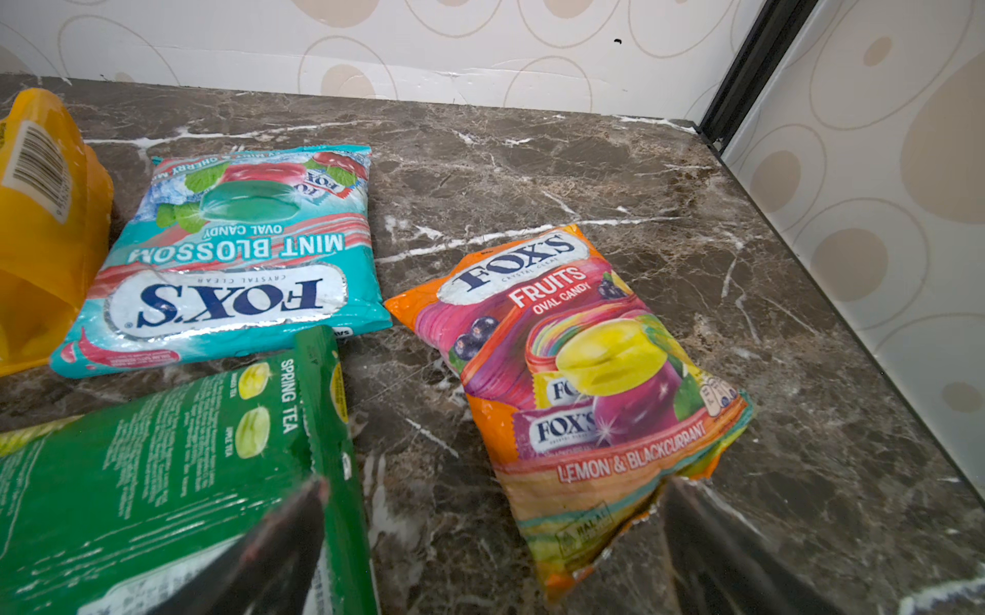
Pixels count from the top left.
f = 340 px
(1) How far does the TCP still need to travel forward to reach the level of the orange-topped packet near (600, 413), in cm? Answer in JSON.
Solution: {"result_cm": 3.9}
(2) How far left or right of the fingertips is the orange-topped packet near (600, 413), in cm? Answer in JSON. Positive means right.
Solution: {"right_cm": 4.3}
